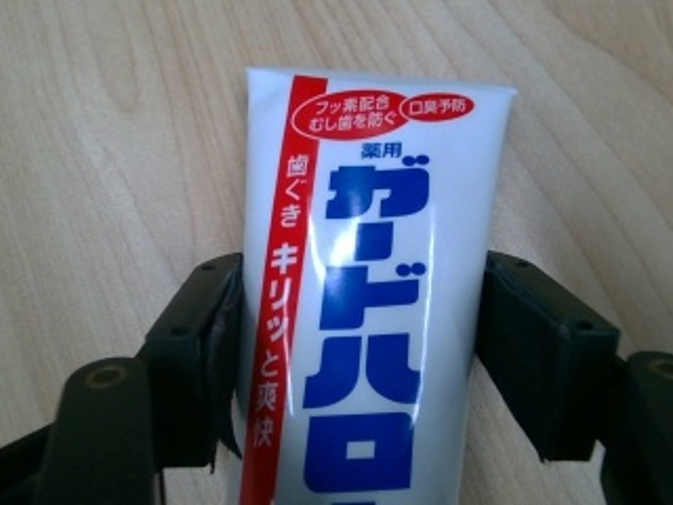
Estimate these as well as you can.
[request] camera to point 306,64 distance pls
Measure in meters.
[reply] 0.116 m.
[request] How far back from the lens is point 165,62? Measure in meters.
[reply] 0.115 m.
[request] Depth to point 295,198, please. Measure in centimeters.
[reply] 8.2 cm.
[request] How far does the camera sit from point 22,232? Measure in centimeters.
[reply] 10.8 cm.
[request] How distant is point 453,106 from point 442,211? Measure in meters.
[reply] 0.020 m.
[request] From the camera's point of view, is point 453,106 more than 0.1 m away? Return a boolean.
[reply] False
